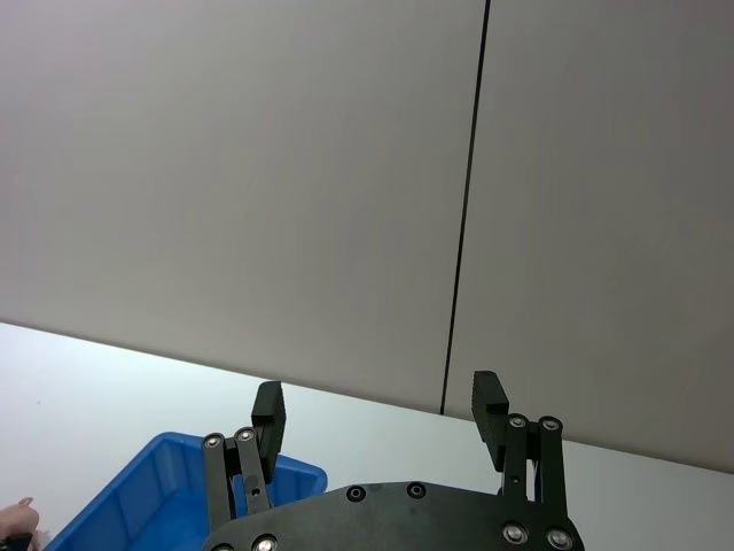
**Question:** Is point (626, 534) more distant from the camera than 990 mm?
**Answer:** No.

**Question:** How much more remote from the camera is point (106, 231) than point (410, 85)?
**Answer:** Seen from the camera, point (106, 231) lies further off than point (410, 85) by about 174 mm.

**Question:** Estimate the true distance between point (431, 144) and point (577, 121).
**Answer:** Straight-line distance, point (431, 144) to point (577, 121): 138 mm.

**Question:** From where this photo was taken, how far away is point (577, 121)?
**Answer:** Looking through the camera, point (577, 121) is about 420 mm away.

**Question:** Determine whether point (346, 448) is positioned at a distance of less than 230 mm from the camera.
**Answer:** No.

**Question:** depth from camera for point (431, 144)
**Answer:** Relative to the camera, point (431, 144) sits at a depth of 466 mm.

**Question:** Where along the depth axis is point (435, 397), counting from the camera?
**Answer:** From the lens, point (435, 397) is about 582 mm away.

